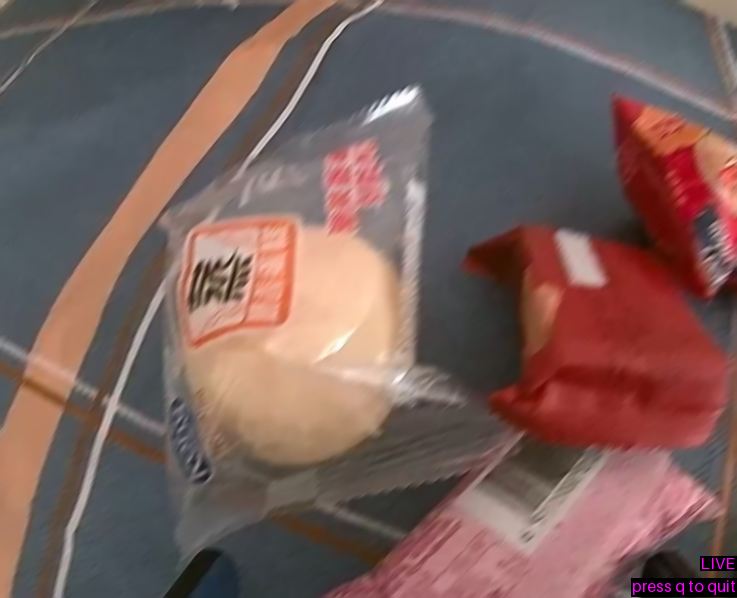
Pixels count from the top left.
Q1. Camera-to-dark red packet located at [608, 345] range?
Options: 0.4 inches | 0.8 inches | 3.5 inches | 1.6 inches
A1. 3.5 inches

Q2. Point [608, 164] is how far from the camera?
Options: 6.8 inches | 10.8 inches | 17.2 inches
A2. 6.8 inches

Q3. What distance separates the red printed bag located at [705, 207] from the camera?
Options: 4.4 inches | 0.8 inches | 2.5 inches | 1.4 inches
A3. 4.4 inches

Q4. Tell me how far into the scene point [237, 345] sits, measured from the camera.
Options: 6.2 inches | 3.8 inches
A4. 3.8 inches

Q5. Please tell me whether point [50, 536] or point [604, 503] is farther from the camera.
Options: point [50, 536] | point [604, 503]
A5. point [50, 536]

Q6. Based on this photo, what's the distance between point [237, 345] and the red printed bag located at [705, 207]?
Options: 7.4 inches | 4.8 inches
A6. 4.8 inches

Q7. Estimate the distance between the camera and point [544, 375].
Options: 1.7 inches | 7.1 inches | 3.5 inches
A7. 3.5 inches

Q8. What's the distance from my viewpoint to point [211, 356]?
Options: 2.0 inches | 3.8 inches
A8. 3.8 inches

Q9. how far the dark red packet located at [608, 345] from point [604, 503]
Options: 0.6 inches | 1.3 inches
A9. 1.3 inches

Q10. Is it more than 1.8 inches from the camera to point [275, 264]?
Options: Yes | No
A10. Yes

